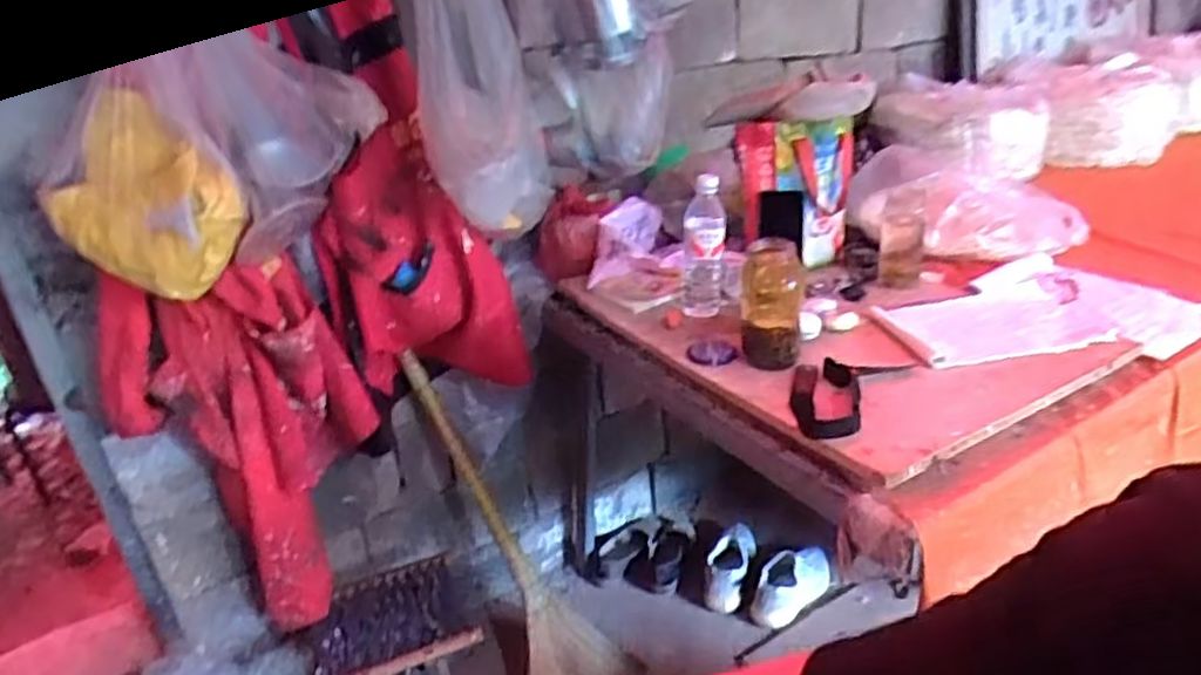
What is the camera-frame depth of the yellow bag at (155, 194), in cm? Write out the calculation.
Edge pixels: (81, 137), (239, 242)
Physical size across the line of sight ≈ 24.3 cm
Apparent size = √((239 − 81)² + (242 − 137)²) = 190 px
Focal length ≈ 760 px
Distance = focal length × physical size ÷ apparent size = 760 × 24.3 ÷ 190 = 97.2 cm
